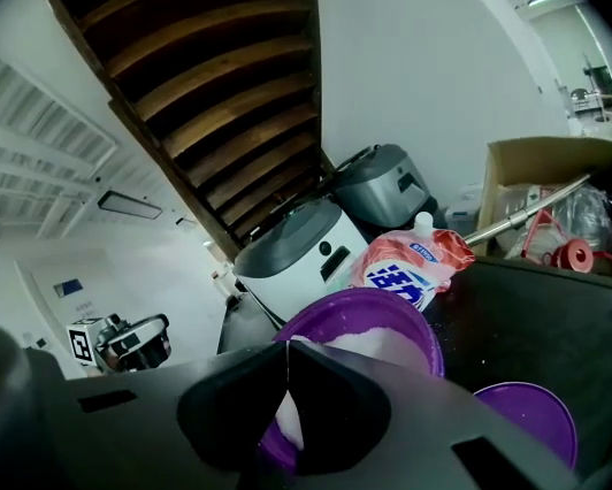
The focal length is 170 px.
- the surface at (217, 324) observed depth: 2.860 meters
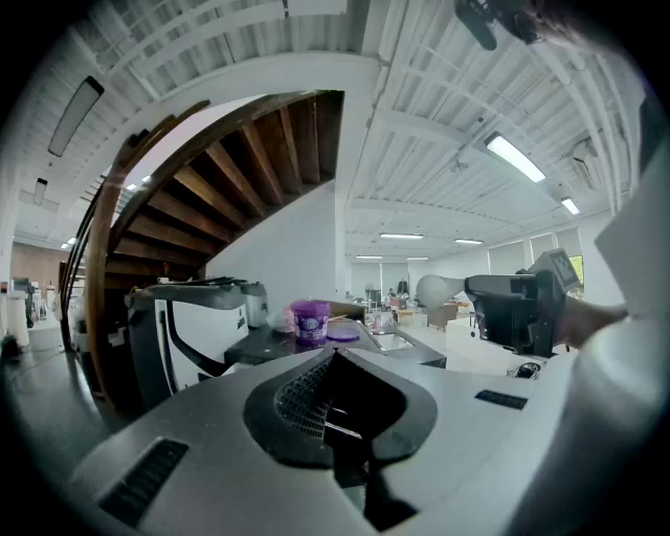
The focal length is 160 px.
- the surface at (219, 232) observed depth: 1.559 meters
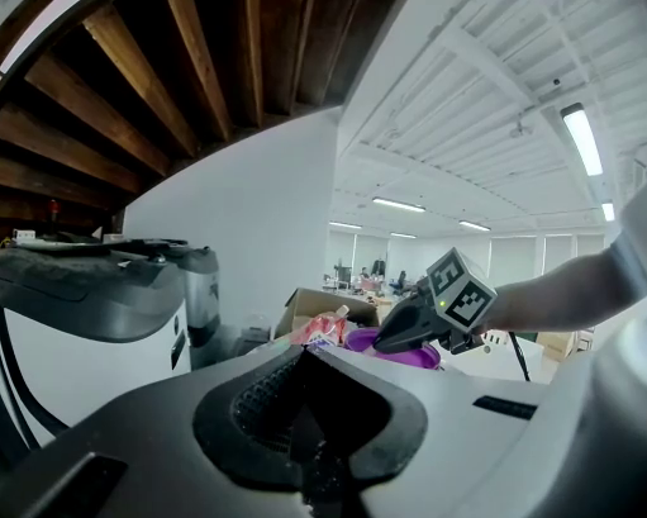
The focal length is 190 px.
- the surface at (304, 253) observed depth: 1.518 meters
